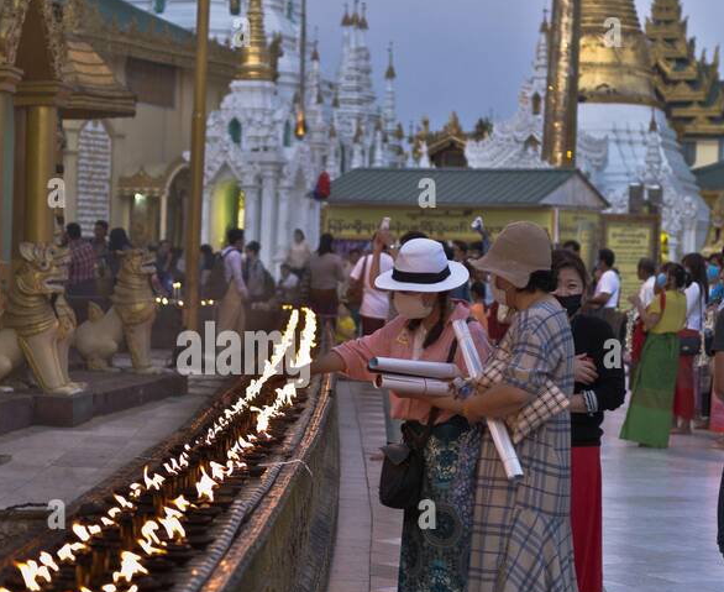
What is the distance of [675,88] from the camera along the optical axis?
62.1 m

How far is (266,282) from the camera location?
30489 mm

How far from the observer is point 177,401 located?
20.0 m

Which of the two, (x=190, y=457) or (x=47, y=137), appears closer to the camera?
(x=190, y=457)

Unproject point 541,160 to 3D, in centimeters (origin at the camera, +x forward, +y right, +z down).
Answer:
(4136, 396, -299)

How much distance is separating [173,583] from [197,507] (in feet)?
5.40

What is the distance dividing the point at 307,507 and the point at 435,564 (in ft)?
4.92

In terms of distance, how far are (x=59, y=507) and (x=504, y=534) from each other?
5.43 ft

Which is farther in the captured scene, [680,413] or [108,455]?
[680,413]

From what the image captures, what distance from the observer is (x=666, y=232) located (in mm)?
44168

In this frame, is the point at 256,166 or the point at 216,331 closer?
the point at 216,331

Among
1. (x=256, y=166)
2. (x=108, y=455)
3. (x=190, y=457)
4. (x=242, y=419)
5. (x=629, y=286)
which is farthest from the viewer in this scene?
(x=256, y=166)

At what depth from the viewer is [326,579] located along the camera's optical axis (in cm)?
944

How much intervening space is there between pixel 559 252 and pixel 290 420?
2.00 meters

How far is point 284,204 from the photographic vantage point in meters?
44.1

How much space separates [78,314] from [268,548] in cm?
1843

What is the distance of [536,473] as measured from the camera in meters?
6.81

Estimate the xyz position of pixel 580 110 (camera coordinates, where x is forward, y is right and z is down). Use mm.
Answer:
(51662, 5976, -5076)

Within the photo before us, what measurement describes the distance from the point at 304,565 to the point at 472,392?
1773 mm

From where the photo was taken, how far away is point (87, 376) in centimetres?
1931

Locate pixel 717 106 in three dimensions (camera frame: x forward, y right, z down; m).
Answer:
(62.30, 11.70, -6.21)

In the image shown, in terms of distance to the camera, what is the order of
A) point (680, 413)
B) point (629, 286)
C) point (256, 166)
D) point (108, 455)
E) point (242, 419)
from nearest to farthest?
point (242, 419) → point (108, 455) → point (680, 413) → point (629, 286) → point (256, 166)

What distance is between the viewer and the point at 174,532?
6.15m
